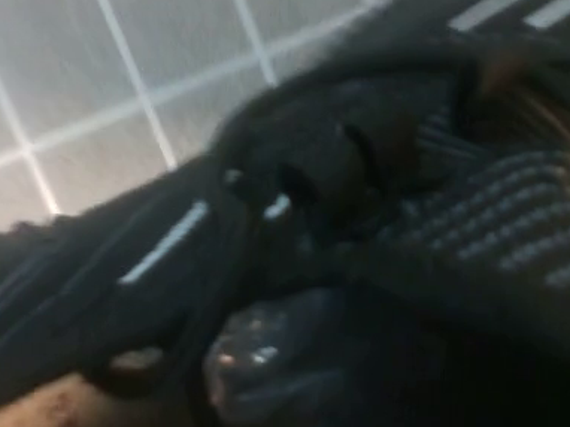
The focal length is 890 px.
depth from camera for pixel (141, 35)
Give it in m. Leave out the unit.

0.270

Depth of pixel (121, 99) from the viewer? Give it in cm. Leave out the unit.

27.2

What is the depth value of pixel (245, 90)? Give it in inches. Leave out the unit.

11.0

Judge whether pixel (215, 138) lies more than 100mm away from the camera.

Yep.

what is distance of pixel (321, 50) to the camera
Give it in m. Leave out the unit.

0.283

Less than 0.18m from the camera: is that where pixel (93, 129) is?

Nope.

